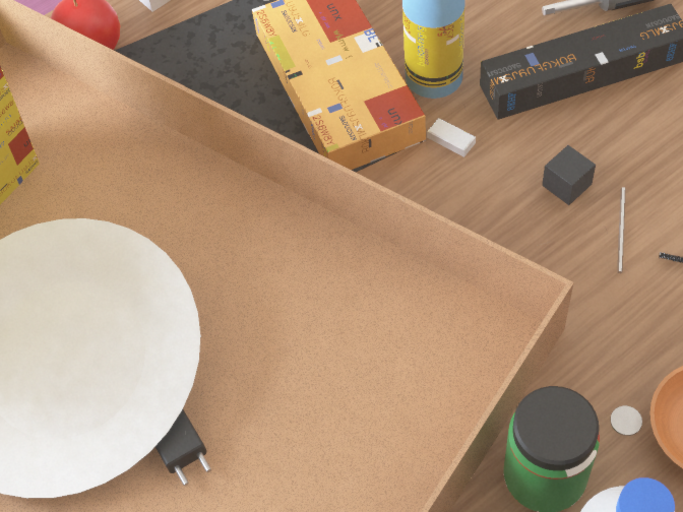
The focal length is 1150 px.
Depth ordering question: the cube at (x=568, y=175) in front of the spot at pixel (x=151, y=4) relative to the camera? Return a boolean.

True

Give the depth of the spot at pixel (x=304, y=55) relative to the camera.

40.3 inches

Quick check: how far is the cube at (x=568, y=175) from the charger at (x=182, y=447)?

15.0 inches

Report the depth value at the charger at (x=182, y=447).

33.6 inches

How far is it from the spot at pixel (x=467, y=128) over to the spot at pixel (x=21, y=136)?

15.1 inches

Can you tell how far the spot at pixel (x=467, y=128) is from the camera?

40.0 inches

